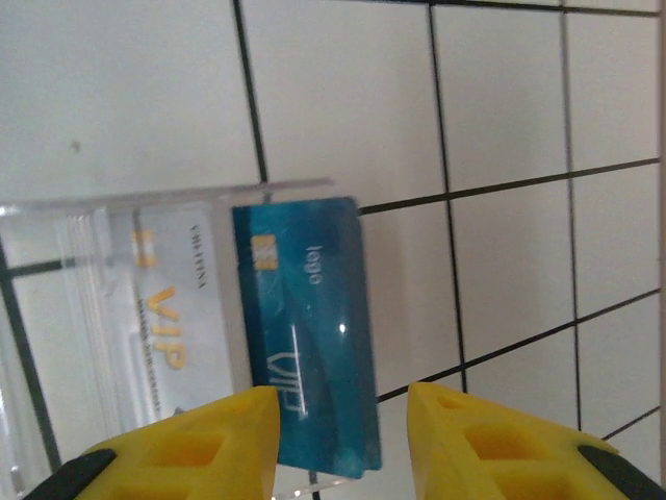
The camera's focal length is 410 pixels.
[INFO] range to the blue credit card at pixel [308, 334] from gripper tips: 3.6 centimetres
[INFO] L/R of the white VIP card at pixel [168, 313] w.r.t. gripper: Left
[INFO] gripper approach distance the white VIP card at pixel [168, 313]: 3.7 centimetres
